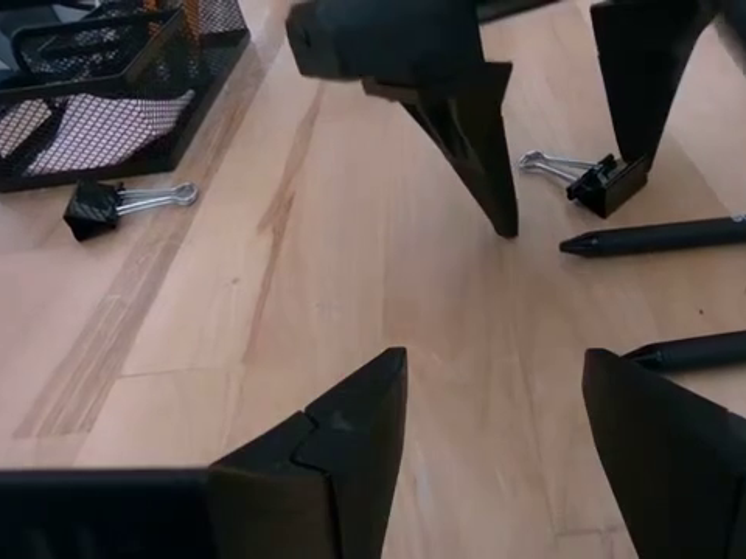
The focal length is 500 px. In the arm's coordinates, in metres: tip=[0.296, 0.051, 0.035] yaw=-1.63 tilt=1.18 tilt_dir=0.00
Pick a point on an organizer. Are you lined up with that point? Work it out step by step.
Organizer: pixel (94, 115)
Going straight down, the gripper lands at: (505, 461)
Gap right in the picture ≈ -0.220 m
Gap up in the picture ≈ 0.208 m
Picture right, in the arm's axes = (cos(yaw), sin(yaw)) = (cos(-1.63), sin(-1.63)) = (-0.059, -0.998)
Picture up, in the arm's axes = (-sin(yaw), cos(yaw)) = (0.998, -0.059)
Move = gap right * picture right + gap up * picture up = -0.220 * (-0.059, -0.998) + 0.208 * (0.998, -0.059) = (0.221, 0.207) m
Goal = tip + move = (0.296, 0.051) + (0.221, 0.207) = (0.517, 0.258) m
Distance to move = sqrt(0.221^2 + 0.207^2) = 0.303 m
Lined up (within 0.02 m)? 0.303 >= 0.02, so no
